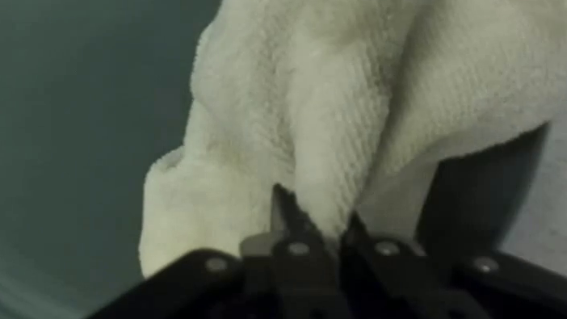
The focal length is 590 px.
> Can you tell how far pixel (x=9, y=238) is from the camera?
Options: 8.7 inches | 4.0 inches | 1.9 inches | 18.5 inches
8.7 inches
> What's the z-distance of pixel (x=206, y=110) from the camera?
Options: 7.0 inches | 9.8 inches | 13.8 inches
7.0 inches
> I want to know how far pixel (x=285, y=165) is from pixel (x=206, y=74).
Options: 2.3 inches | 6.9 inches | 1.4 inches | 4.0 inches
1.4 inches
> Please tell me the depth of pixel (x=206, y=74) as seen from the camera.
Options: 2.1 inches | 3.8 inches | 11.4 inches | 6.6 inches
6.6 inches
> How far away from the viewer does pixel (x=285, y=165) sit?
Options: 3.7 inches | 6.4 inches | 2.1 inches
6.4 inches
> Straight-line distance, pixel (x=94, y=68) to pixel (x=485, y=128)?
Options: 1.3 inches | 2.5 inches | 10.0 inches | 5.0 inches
5.0 inches
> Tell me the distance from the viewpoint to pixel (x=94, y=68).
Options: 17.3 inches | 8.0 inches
8.0 inches
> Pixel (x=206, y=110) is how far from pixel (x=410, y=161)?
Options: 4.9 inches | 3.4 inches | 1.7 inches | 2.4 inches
2.4 inches
